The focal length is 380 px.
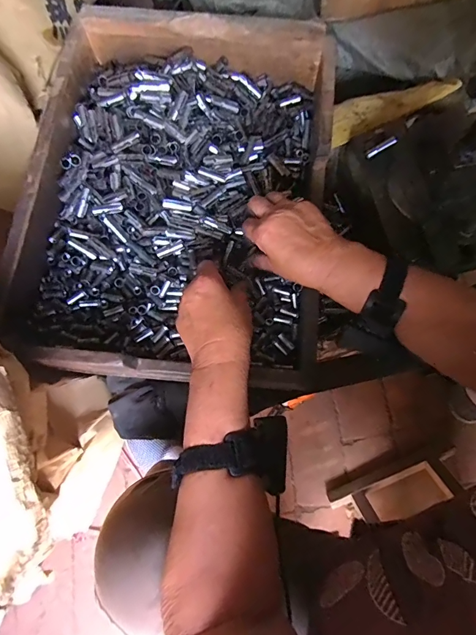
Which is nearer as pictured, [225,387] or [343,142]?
[225,387]

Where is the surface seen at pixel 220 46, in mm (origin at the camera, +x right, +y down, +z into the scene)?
(-22, -349, 491)

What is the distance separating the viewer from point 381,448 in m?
0.792

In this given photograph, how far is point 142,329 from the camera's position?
17.97 inches

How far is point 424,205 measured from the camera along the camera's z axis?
1.525 feet

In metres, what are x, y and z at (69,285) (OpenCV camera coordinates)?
(-0.207, -0.039, 0.461)

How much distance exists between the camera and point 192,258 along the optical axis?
0.487 metres

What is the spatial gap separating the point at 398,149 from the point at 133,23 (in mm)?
365

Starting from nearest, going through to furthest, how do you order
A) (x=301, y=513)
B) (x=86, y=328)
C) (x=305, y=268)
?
1. (x=305, y=268)
2. (x=86, y=328)
3. (x=301, y=513)

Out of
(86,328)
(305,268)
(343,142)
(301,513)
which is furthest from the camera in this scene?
(301,513)

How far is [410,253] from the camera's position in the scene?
47.7cm

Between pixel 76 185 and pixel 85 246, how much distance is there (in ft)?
0.255

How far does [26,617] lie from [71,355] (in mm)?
660

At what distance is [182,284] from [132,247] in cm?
8.0

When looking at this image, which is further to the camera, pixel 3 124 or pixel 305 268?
pixel 3 124

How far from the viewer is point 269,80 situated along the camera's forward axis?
52.6 cm

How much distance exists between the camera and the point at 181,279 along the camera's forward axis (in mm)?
490

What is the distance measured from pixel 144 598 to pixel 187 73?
1.911 ft

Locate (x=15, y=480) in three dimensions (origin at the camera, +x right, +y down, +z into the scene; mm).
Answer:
(-180, 132, 300)

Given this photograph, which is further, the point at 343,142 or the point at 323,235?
the point at 343,142

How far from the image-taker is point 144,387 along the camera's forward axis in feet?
1.527

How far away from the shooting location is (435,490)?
0.733m

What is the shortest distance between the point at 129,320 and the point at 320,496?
0.566 m
